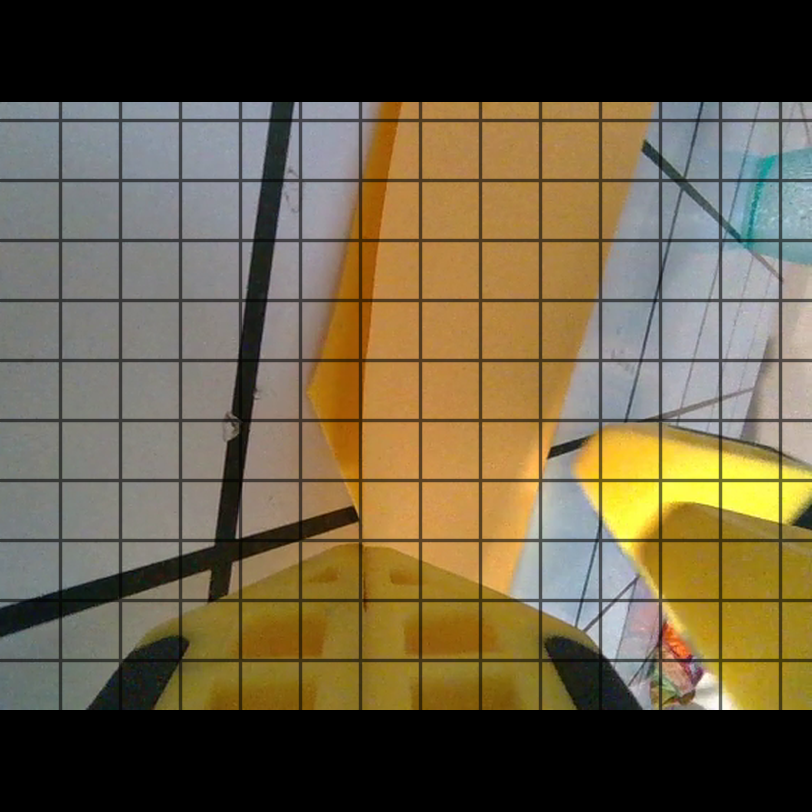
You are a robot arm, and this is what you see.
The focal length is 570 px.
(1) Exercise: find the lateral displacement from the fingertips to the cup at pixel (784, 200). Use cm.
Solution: right: 22.9 cm
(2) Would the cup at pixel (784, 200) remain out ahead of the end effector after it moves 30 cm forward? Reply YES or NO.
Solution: NO
